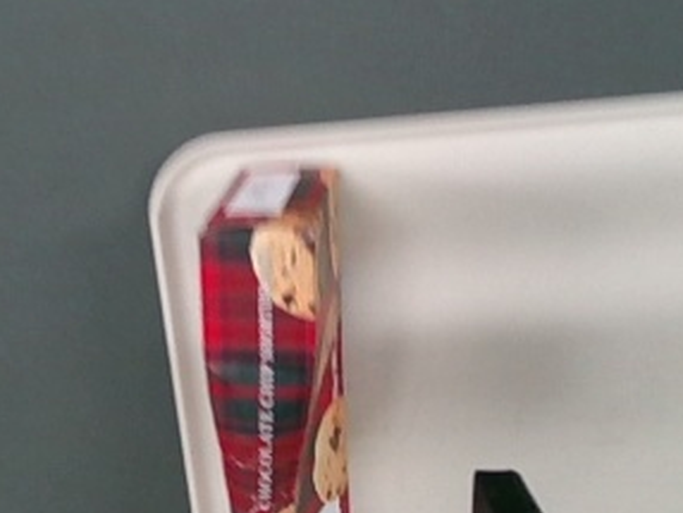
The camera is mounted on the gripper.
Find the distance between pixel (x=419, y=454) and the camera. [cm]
About 42.4 cm.
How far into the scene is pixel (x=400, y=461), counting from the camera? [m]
Somewhere near 0.425 m.
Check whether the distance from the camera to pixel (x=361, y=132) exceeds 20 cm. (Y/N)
Y
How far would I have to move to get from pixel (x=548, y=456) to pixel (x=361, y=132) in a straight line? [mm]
It's about 171 mm.
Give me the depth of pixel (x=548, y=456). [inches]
About 16.7 in.
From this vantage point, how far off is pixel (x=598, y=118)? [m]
0.364 m or so.
